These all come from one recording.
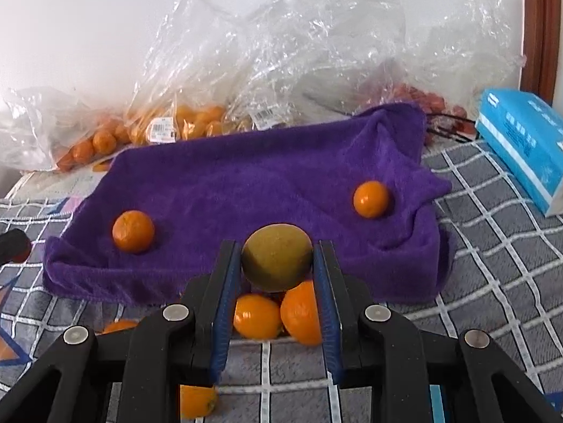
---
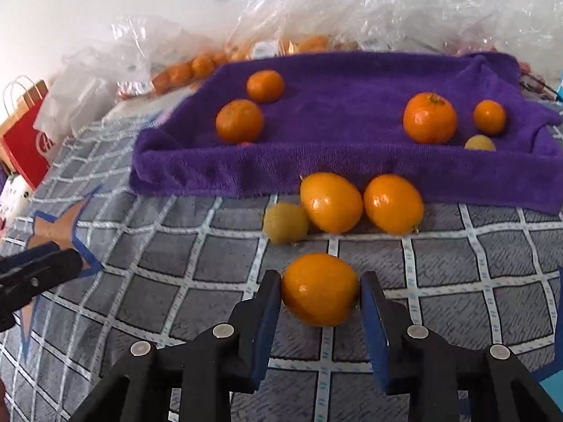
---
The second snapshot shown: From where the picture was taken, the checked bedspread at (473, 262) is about five inches away.
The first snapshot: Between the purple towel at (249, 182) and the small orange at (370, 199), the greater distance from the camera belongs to the purple towel.
